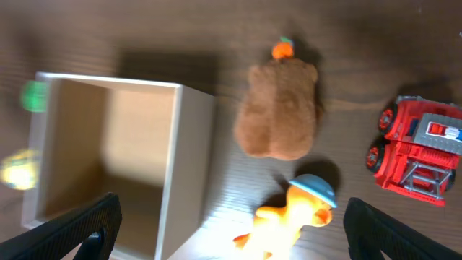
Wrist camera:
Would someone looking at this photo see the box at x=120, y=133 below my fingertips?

No.

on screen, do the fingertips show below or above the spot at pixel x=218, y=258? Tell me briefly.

In the picture, the fingertips are above the spot at pixel x=218, y=258.

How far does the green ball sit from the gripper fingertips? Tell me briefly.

About 445 mm straight-line.

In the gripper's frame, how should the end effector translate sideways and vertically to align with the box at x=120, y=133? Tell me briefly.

Shift 171 mm to the left and 87 mm down.

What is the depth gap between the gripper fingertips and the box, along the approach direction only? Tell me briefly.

257 mm or so.

